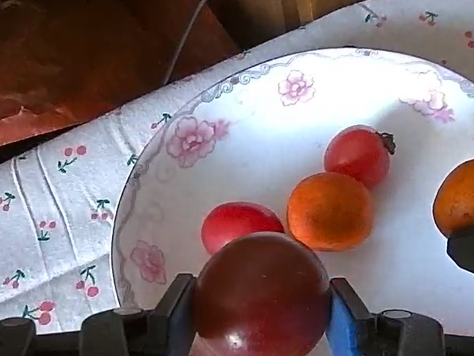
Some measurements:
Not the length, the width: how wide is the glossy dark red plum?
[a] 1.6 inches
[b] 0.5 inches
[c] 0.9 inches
a
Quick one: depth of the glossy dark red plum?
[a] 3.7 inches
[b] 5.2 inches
b
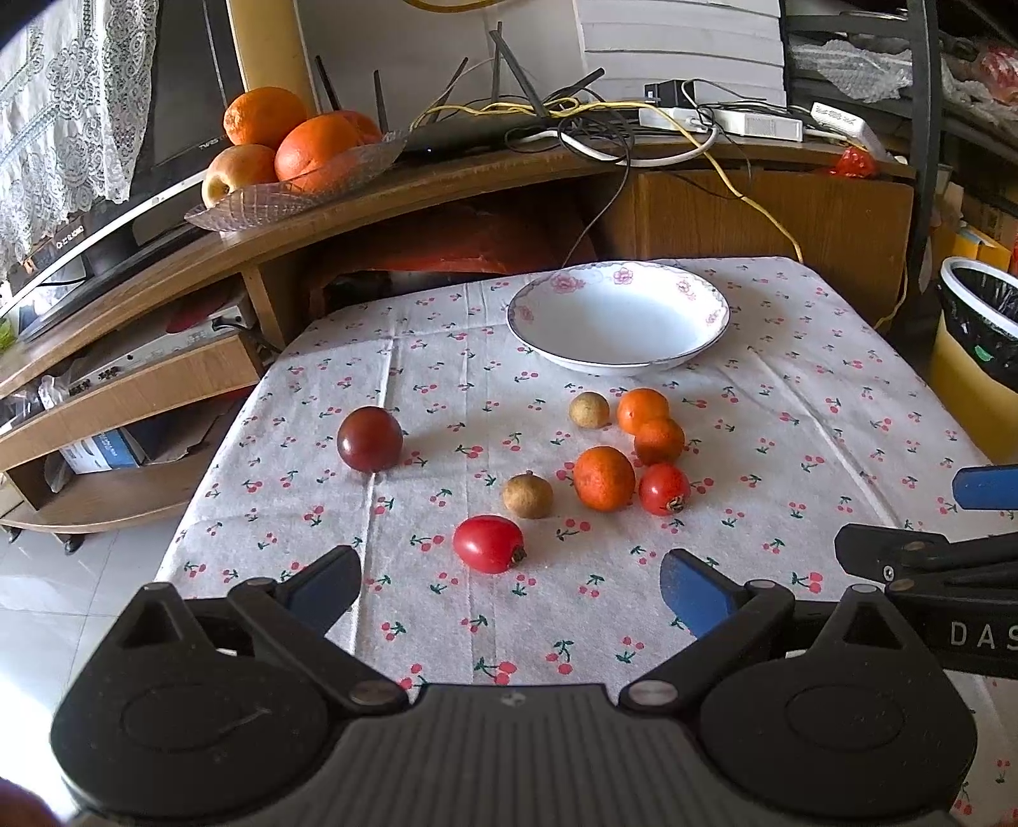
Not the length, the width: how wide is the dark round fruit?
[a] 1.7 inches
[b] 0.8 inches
a
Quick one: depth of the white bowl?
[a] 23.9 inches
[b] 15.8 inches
b
